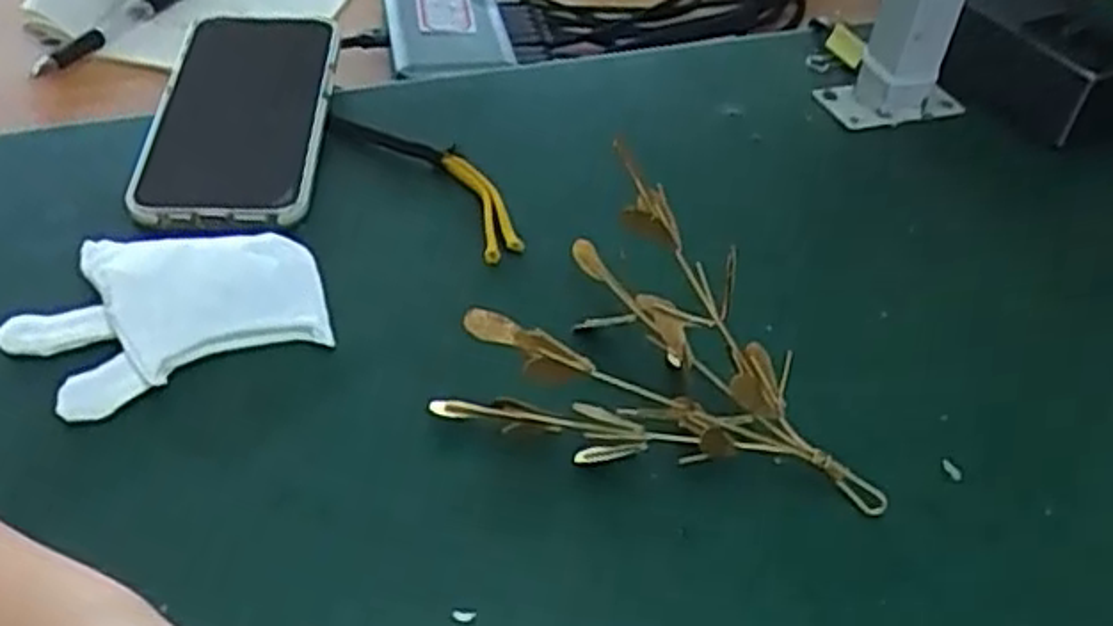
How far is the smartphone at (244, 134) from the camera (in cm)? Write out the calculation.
Opposite edges: (131, 216), (334, 24)
Physical span across the view ≈ 14.0 cm
Apparent span = √((334 − 131)² + (216 − 24)²) = 279 px
Focal length ≈ 1030 px
Depth = focal length × physical span / apparent span = 1030 × 14.0 / 279 = 51.7 cm
